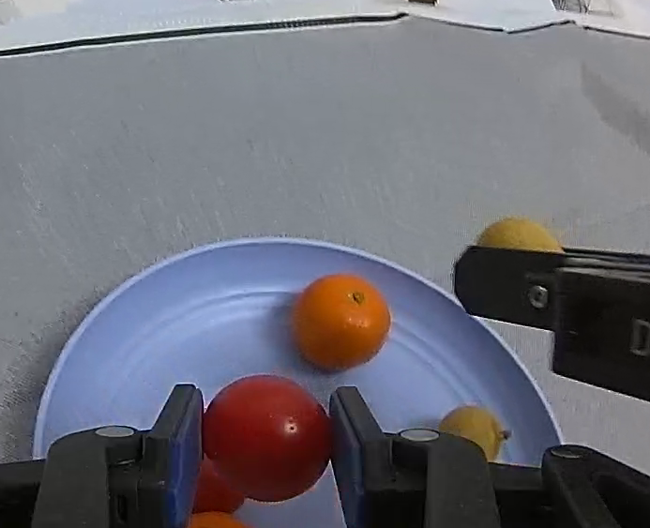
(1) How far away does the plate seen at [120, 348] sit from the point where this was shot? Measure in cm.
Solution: Roughly 25.5 centimetres
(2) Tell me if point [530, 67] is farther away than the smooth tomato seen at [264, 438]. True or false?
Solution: True
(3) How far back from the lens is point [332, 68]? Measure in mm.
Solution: Roughly 437 millimetres
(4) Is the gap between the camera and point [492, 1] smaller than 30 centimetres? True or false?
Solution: False
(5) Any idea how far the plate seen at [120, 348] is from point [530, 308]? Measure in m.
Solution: Roughly 0.156 metres
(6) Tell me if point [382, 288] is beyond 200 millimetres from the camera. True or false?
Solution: True
